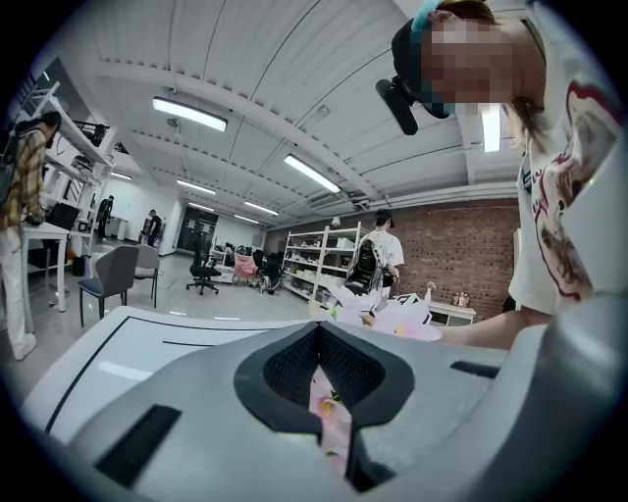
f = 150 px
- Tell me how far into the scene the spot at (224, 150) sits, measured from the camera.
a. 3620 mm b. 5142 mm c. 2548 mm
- c
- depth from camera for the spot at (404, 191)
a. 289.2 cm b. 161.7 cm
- a
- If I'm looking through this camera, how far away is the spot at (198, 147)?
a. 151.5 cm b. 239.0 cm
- b
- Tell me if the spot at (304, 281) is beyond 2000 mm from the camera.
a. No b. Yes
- b
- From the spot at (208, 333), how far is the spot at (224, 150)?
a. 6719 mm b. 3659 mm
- b
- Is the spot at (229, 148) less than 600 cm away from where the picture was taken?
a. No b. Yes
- b
